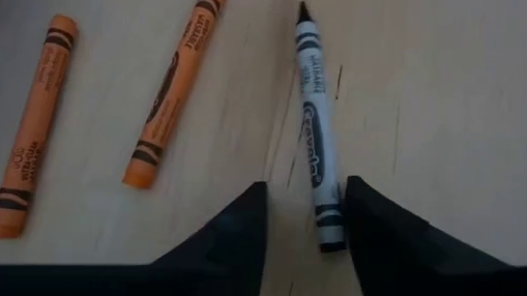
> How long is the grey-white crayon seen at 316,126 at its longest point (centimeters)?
It's 8.6 centimeters long.
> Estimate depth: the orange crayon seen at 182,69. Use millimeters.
113 millimeters.
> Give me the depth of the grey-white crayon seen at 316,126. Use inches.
About 4.3 inches from the camera.
